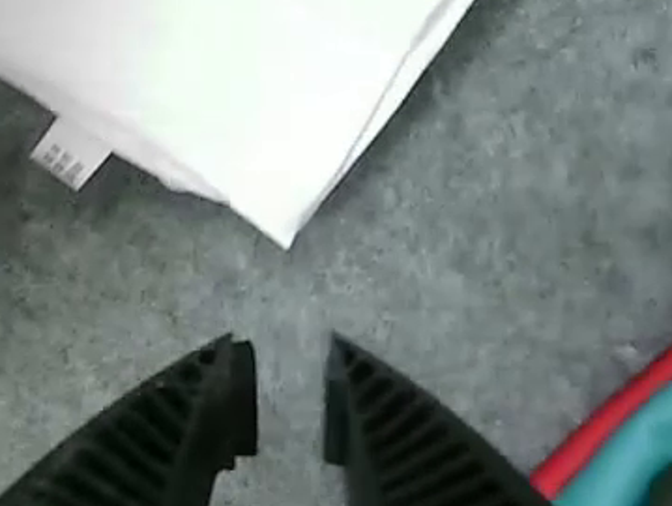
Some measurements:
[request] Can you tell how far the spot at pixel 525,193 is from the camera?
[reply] 9.0in
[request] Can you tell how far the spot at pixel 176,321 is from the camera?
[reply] 9.4in
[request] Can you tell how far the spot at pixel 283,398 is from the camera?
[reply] 9.9in
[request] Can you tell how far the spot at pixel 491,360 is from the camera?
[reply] 9.7in
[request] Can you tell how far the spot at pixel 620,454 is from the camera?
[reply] 9.1in
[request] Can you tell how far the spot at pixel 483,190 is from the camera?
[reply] 8.9in
